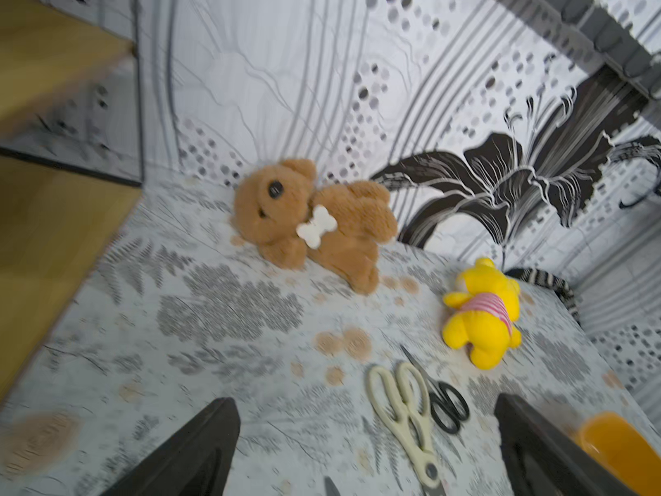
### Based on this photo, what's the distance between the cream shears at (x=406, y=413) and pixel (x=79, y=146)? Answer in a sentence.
The distance from the cream shears at (x=406, y=413) to pixel (x=79, y=146) is 21.4in.

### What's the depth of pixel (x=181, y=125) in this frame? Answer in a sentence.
Pixel (x=181, y=125) sits 18.0in from the camera.

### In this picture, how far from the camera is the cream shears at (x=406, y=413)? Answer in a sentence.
The depth of the cream shears at (x=406, y=413) is 12.3in.

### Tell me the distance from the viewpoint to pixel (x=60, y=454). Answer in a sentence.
The depth of pixel (x=60, y=454) is 8.6in.

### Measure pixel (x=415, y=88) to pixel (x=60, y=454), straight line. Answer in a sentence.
The distance of pixel (x=415, y=88) from pixel (x=60, y=454) is about 21.0in.

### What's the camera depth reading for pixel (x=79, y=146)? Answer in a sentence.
Relative to the camera, pixel (x=79, y=146) sits at a depth of 16.9in.

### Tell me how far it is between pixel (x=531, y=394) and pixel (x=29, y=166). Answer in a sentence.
From pixel (x=531, y=394) to pixel (x=29, y=166) it is 29.1in.

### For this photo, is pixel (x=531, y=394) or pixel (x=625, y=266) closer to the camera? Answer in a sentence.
Looking at pixel (x=531, y=394) and pixel (x=625, y=266), what sits nearer the lens is pixel (x=531, y=394).

